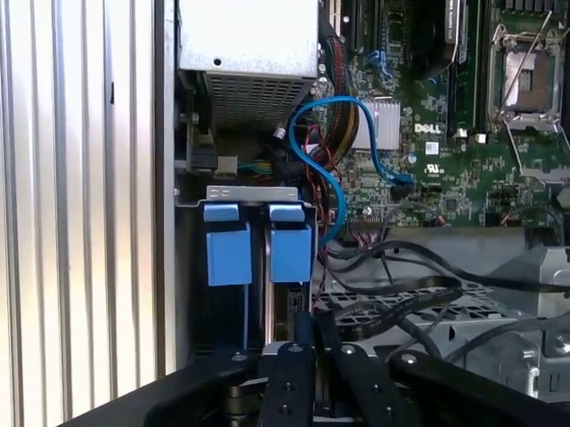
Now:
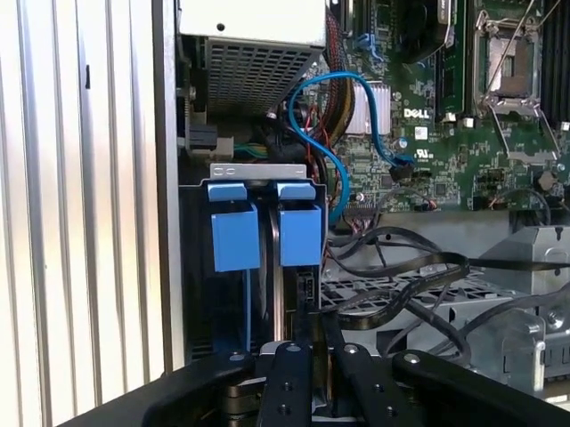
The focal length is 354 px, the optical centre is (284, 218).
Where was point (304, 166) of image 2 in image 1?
[295, 189]
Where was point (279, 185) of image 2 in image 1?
[271, 207]
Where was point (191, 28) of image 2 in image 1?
[190, 63]
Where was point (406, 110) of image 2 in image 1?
[417, 125]
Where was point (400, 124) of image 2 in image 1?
[410, 140]
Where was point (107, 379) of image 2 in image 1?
[121, 375]
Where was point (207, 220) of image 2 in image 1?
[204, 237]
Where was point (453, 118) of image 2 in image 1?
[465, 134]
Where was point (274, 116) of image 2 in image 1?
[283, 132]
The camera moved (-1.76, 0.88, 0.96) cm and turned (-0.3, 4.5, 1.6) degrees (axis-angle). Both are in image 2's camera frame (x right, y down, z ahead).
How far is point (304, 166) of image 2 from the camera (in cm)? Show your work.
In image 1: (295, 189)
Lens distortion: small
Corrected for the turn = (295, 189) rotated by (0.3, -4.5, -1.6) degrees = (266, 187)
Parallax in x = 266 - 304 = -38 px
Pixels from centre = 266 - 284 = -18 px
Depth = (focal length * move right - pixels from centre * move ahead) / parallax = (354 * (-1.76) - (-18) * 0.96) / (-38) = (-623.04 - (-17.28)) / (-38) = -605.76 / (-38) = 15.9 cm
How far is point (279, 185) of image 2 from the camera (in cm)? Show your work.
In image 1: (271, 207)
Lens distortion: small
Corrected for the turn = (271, 207) rotated by (0.3, -4.5, -1.6) degrees = (243, 206)
Parallax in x = 243 - 279 = -36 px
Pixels from centre = 243 - 284 = -41 px
Depth = (focal length * move right - pixels from centre * move ahead) / parallax = (354 * (-1.76) - (-41) * 0.96) / (-36) = (-623.04 - (-39.36)) / (-36) = -583.68 / (-36) = 16.2 cm
